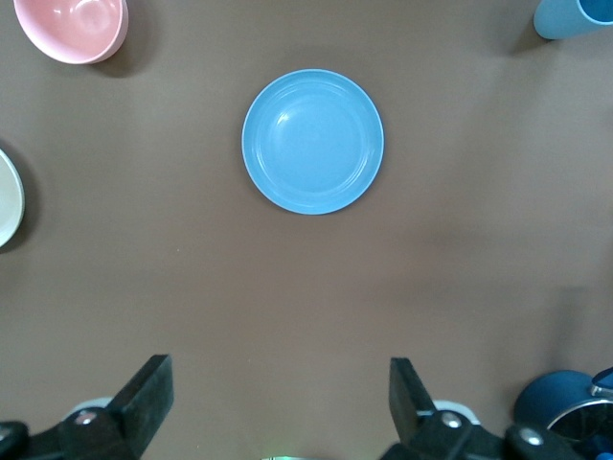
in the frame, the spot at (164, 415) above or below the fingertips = Below.
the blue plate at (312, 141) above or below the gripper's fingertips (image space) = Above.
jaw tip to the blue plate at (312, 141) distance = 41.9 cm.
